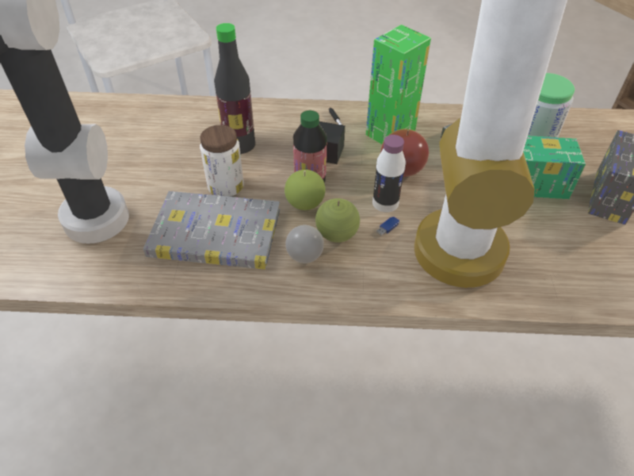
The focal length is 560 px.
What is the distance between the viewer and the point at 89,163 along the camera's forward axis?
0.78m

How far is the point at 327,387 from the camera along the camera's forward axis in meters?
1.63

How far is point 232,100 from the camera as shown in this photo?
94.2cm

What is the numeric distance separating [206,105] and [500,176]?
0.67 metres

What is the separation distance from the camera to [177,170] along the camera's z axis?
99.7 cm

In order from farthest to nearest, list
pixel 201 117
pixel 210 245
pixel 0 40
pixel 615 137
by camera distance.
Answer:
pixel 201 117
pixel 615 137
pixel 210 245
pixel 0 40

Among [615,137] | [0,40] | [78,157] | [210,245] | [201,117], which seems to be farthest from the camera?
[201,117]

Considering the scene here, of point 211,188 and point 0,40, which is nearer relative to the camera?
point 0,40

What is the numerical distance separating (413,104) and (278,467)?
3.306 ft

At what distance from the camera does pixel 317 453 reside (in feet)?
4.93

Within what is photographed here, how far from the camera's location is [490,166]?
0.67 m

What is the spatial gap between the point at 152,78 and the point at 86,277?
208.9 cm

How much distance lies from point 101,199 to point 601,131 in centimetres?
92.2

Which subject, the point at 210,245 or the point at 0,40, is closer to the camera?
the point at 0,40

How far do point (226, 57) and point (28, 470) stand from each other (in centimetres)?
122.9

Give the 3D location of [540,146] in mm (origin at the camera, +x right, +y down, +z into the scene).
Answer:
(370, -152, 925)

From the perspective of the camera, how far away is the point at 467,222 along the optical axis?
0.74 meters

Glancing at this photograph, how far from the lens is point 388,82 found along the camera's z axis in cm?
95.0

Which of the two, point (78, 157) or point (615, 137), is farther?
point (615, 137)

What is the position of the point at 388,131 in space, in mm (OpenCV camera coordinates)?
(131, -194, 1016)

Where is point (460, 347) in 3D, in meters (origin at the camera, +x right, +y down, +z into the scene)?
(0.441, 0.339, 1.721)

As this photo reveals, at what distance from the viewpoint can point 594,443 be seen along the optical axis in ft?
5.00

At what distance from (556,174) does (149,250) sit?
664mm
